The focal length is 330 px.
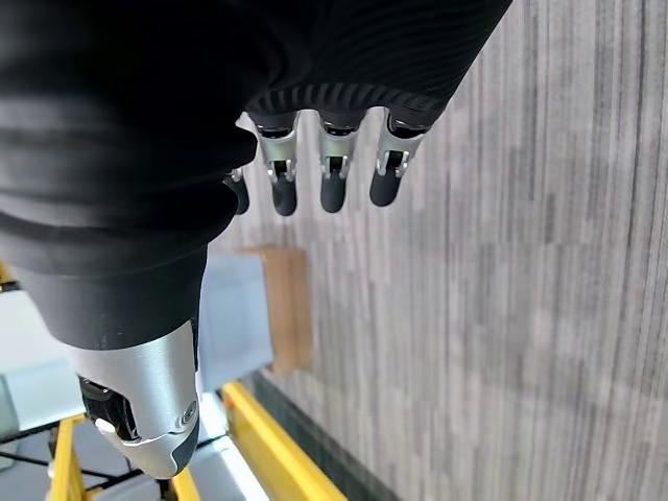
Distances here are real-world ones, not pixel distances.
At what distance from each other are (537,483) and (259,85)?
0.81m

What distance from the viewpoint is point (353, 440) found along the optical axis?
105.2cm

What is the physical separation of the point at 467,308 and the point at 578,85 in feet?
1.27

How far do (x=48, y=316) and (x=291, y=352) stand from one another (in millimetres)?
1090

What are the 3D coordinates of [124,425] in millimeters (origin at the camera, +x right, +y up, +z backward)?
(-47, -39, -81)

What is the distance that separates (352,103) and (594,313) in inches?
22.41

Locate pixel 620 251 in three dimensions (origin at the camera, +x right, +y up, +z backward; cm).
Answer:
(40.6, 2.1, -44.2)

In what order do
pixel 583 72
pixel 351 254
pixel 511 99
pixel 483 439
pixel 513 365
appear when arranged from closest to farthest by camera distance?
pixel 583 72 < pixel 511 99 < pixel 513 365 < pixel 483 439 < pixel 351 254

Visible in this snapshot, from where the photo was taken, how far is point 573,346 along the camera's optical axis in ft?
1.68

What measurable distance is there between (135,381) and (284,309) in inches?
39.41

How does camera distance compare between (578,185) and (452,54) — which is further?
(578,185)

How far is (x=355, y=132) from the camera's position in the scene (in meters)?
0.15

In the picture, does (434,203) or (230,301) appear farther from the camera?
(230,301)

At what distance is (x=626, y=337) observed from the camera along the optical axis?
456 millimetres

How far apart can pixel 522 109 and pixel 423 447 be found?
75.8 centimetres

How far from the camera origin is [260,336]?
3.449 ft

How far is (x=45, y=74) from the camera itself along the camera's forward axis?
41mm

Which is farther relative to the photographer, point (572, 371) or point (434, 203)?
point (434, 203)

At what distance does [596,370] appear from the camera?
49.3 cm

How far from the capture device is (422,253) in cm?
69.4

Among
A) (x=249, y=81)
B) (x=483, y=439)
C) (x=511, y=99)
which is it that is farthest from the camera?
(x=483, y=439)

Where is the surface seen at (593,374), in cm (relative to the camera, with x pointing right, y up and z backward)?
(41.5, -16.3, -49.7)

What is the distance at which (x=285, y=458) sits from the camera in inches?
46.18
